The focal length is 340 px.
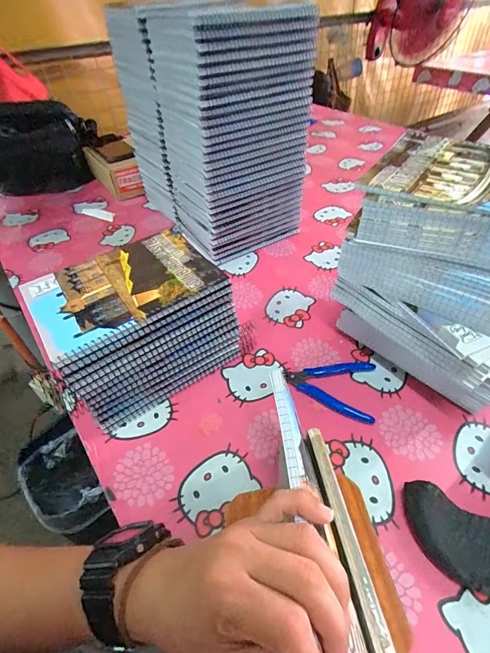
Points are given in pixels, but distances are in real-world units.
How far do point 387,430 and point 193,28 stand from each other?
526 mm

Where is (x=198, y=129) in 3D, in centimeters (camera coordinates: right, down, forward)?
(-6.4, -27.5, 48.2)

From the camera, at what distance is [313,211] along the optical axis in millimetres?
760

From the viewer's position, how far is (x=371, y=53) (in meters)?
1.647

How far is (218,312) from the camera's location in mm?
412

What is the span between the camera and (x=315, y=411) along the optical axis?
1.345ft

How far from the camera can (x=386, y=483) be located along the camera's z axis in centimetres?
35.5

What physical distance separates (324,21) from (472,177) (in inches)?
72.71

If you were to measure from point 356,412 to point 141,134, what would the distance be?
64.9 centimetres

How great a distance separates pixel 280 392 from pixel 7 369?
72.20 inches

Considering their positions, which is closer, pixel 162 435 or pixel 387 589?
pixel 387 589

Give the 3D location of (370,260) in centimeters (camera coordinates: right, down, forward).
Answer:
(13.9, -7.2, 37.8)

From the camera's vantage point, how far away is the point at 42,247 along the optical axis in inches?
27.94

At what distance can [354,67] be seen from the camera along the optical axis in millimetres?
1681

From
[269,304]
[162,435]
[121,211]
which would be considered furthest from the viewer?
[121,211]

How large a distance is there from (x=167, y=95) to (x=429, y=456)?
60.7 centimetres

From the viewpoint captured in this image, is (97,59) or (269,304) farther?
(97,59)

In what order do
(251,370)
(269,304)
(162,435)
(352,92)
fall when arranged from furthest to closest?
(352,92), (269,304), (251,370), (162,435)

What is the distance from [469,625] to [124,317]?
40.3cm

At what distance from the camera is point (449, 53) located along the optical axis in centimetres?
200.6

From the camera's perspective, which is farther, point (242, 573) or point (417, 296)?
point (417, 296)

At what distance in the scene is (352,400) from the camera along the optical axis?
422 mm

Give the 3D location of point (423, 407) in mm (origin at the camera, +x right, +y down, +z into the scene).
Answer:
(216, 98, 411)
